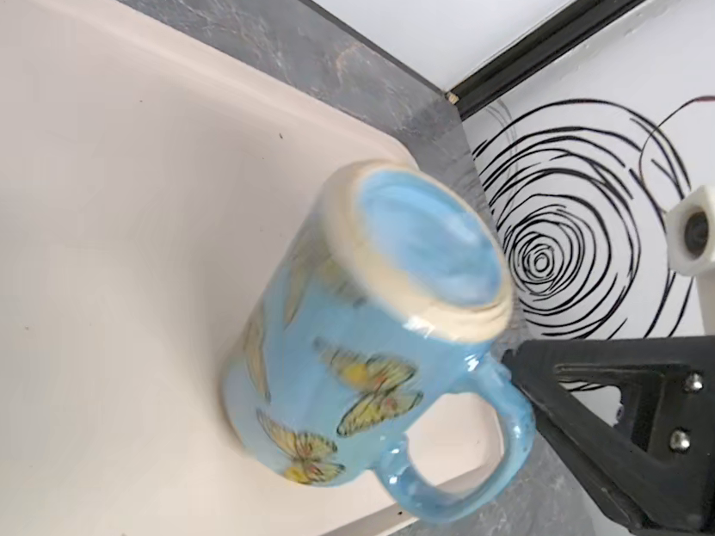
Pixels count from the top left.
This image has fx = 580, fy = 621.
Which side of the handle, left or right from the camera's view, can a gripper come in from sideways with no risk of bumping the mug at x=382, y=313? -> Right.
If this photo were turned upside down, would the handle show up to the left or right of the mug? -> Left.
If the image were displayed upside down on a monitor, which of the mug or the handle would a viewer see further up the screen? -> The handle.
